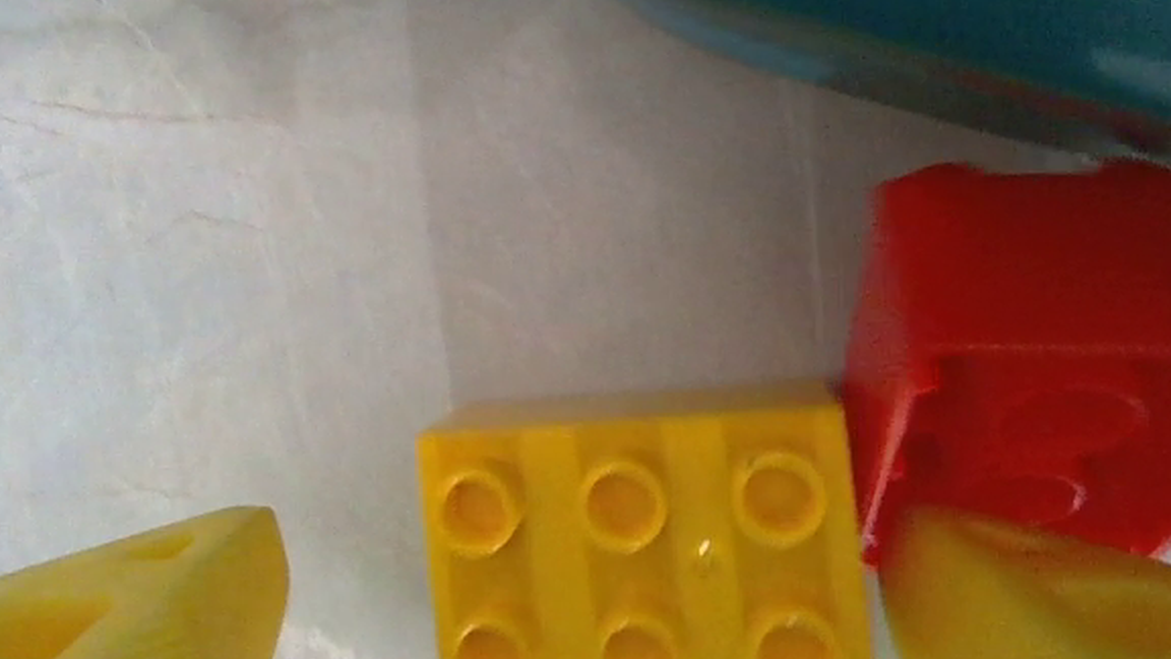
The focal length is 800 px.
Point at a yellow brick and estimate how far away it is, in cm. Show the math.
Pixel: (643, 572)
Endpoints: (432, 584), (856, 542)
Span in pixels = √((856 - 432)² + (584 - 542)²) = 426 px
Physical span ≈ 4.7 cm
Distance from the camera = focal length · physical span / span in pixels = 800 · 4.7 / 426 = 8.8 cm
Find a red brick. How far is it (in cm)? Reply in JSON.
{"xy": [1035, 354], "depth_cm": 7.7}
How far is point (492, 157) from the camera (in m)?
0.11
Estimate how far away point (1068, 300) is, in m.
0.08
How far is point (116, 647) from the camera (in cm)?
6.1
